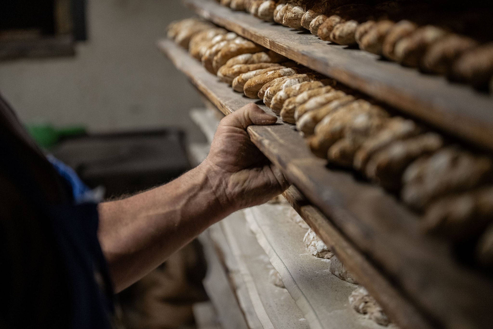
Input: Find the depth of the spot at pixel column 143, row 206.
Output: 109.3 cm
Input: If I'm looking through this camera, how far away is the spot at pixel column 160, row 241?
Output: 108.0 cm
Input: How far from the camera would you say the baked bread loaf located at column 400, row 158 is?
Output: 73.2 cm
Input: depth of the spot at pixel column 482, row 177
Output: 69.3 cm
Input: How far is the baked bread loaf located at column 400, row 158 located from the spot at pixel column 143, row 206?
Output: 52.7 cm
